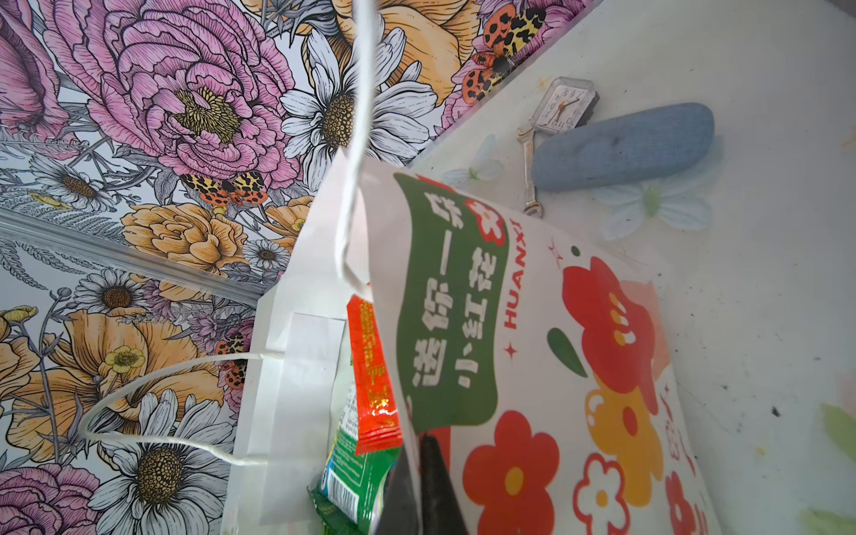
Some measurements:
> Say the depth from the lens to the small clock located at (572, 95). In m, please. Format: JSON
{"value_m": 0.356}
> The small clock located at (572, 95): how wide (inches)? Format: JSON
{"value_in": 2.4}
